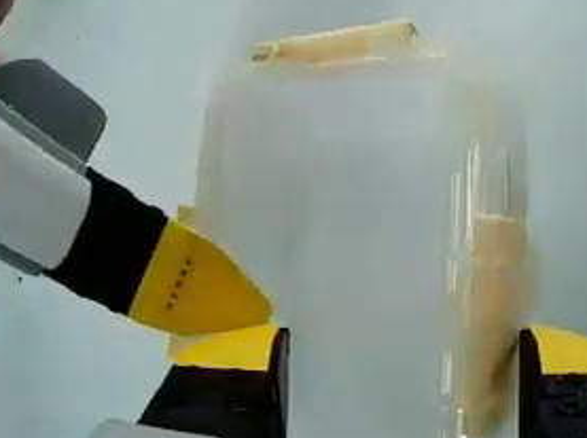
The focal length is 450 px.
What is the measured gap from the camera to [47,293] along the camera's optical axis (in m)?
0.40

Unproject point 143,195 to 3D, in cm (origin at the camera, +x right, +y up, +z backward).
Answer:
(-10.9, 1.2, -31.2)

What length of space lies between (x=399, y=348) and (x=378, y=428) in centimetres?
4.5

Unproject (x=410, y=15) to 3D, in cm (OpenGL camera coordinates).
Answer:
(5.7, 10.3, -20.5)

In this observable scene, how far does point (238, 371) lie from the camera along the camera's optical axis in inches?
3.63

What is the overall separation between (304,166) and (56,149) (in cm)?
16.0

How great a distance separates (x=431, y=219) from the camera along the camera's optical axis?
193 mm

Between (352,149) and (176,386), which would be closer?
(176,386)

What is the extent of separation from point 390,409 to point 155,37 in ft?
1.01

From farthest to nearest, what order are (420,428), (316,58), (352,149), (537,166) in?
(352,149), (420,428), (537,166), (316,58)

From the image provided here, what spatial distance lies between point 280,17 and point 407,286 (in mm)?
173

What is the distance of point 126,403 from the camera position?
31.6 cm

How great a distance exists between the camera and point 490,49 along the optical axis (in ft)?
0.59

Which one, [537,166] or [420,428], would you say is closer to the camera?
[537,166]

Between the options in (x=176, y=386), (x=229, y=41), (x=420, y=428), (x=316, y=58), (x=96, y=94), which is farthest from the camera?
(x=96, y=94)

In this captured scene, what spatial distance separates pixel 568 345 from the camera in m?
0.09

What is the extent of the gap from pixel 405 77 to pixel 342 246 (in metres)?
0.09

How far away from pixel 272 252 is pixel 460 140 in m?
0.11

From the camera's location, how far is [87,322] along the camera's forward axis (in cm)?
35.0

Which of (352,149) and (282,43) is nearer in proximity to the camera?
(282,43)

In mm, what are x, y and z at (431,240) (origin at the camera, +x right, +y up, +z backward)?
(60, -10, -192)

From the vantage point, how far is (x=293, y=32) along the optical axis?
0.25 meters

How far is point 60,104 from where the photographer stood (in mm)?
90
